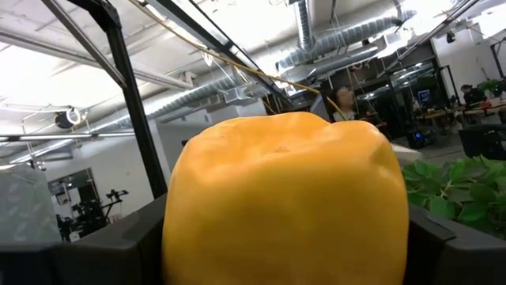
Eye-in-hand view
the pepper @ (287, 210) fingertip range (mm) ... 48
